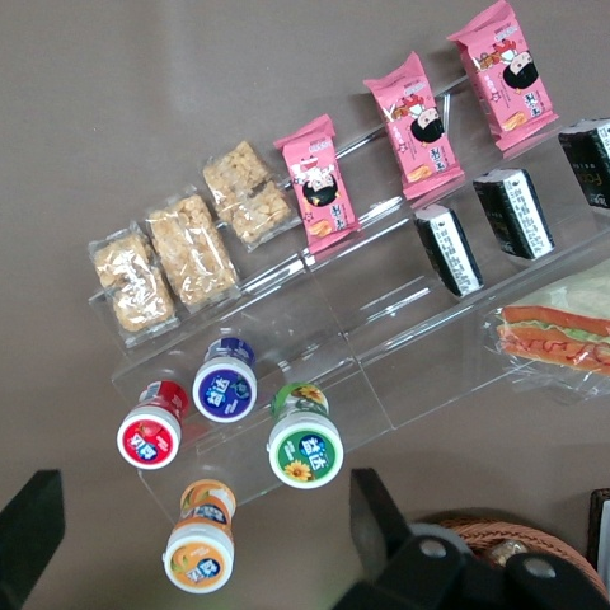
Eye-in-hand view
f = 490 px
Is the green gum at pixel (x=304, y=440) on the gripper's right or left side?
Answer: Pretty sure it's right.
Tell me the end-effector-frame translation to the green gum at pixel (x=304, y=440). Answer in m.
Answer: Using the gripper's own axes, the move from the fingertips to the green gum at pixel (x=304, y=440) is 0.054 metres right, 0.070 metres down and 0.194 metres forward.
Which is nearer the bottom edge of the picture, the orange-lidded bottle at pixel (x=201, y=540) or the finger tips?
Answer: The orange-lidded bottle at pixel (x=201, y=540) is nearer the bottom of the picture than the finger tips.
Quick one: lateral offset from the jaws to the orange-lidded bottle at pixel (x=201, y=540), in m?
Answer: Just about 0.023 metres left.
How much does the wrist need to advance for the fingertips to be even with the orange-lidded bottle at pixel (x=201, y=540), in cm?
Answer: The orange-lidded bottle at pixel (x=201, y=540) is 20.7 centimetres ahead.
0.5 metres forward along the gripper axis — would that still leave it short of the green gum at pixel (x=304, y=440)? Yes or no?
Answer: No
